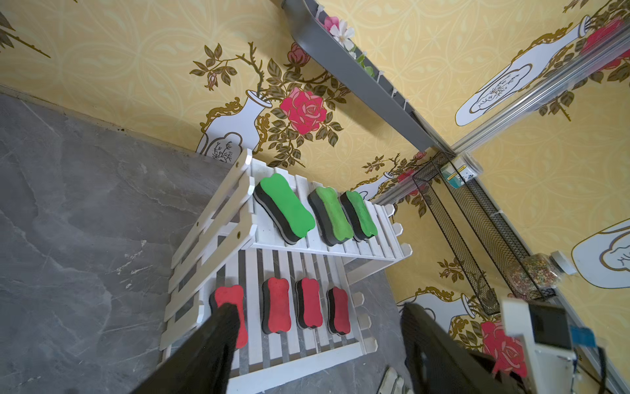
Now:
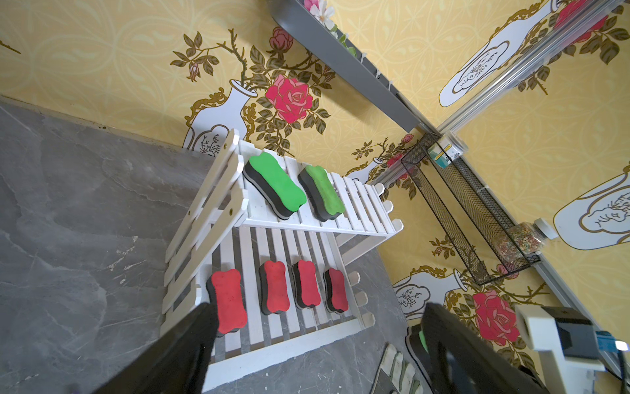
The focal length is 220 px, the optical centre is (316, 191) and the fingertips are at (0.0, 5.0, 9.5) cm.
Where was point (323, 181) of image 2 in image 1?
[332, 203]
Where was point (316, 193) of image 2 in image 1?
[325, 217]
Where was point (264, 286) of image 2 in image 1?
[267, 304]
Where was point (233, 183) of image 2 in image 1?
[243, 204]
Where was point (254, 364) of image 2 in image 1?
[251, 386]
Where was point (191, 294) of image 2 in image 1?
[194, 310]
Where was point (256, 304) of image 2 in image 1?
[257, 323]
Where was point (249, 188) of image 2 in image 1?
[259, 212]
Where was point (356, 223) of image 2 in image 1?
[364, 247]
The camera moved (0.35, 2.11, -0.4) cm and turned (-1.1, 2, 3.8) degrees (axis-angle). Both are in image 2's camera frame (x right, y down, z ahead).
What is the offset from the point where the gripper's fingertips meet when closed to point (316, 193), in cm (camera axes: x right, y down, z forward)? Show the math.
Match in image 1: (325, 217)
Lens distortion: small, but non-square pixels can throw off triangulation
Depth ≈ 27.1 cm
Right of the camera = (x − centre x) × depth ÷ focal length = (316 − 316) × 27.1 ÷ 220 = 0.0 cm
Down from the camera = (y − centre y) × depth ÷ focal length = (193 − 191) × 27.1 ÷ 220 = 0.2 cm
Offset = (right, down, depth) − fingertips = (0.0, 0.2, 27.1) − (0.0, 5.0, 9.5) = (0.0, -4.8, 17.6) cm
Is that point where the fingertips would close? no
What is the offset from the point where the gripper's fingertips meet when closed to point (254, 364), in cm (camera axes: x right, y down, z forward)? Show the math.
Match in image 1: (251, 386)
Lens distortion: small
Without the rotation = (251, 386) rotated by (1.1, -2, -3.8) degrees = (257, 385)
Disparity in y = 385 − 364 = 21 px
Pixels from centre = 385 − 191 = 194 px
Depth = (focal length × move down − pixels from centre × move ahead) ÷ disparity = (220 × 2.11 − 194 × (-0.4)) ÷ 21 = (464.2 − (-77.6)) ÷ 21 = 541.8 ÷ 21 = 25.8 cm
Right of the camera ≈ -7.4 cm
Down from the camera ≈ 19.1 cm
Offset = (right, down, depth) − fingertips = (-7.4, 19.1, 25.8) − (0.0, 5.0, 9.5) = (-7.4, 14.1, 16.3) cm
Is that point where the fingertips would close? no
